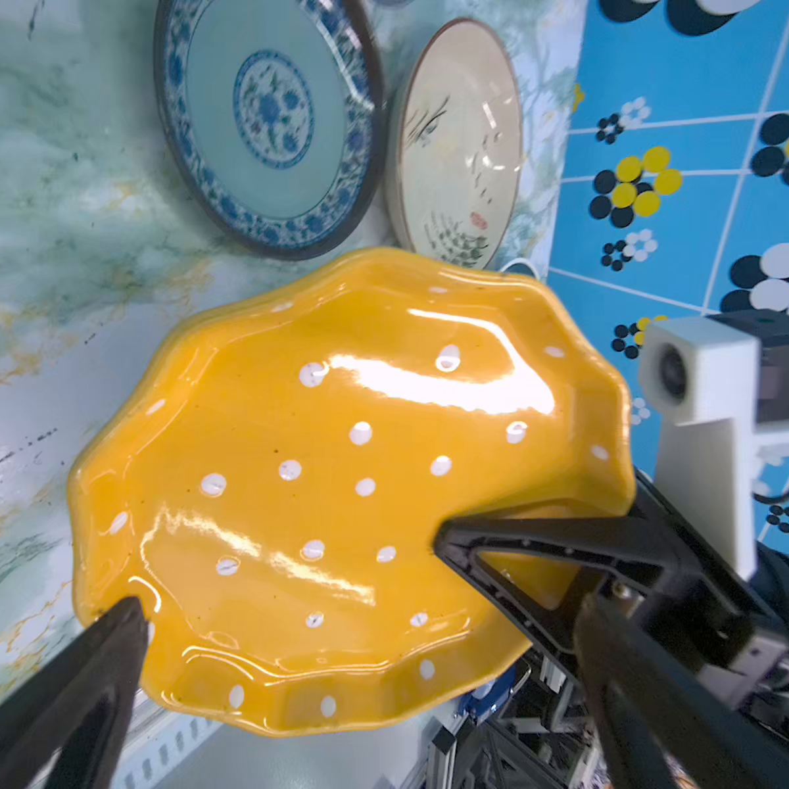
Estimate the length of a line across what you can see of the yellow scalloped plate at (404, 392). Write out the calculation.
Actual size ≈ 18.1 cm
Edges: (184, 712), (508, 275)
Size in the image = √((508 - 184)² + (712 - 275)²) = 544 px
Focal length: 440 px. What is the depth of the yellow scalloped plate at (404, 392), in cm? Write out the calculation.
Depth = focal length · actual size / size in the image = 440 · 18.1 / 544 = 14.6 cm
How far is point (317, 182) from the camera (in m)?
0.28
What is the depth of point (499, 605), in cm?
17.9
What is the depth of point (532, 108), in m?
0.46
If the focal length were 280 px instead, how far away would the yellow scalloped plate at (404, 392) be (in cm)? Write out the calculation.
Depth = focal length · actual size / size in the image = 280 · 18.1 / 544 = 9.3 cm
